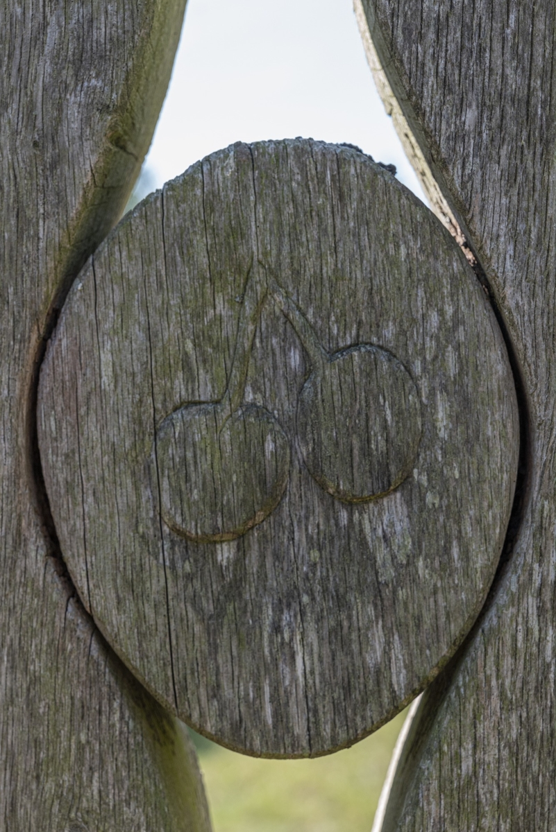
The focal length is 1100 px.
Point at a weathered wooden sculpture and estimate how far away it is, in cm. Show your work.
Location: (280, 444)
Edge pixels: (271, 145), (288, 752)
Apparent size = sqrt((288 - 271)**2 + (752 - 145)**2) = 607 px
True size ~ 24.5 cm
Distance = focal length * true size / apparent size = 1100 * 24.5 / 607 = 44.4 cm
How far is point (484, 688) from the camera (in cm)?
44.4
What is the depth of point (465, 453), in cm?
44.4
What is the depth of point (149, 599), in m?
0.442
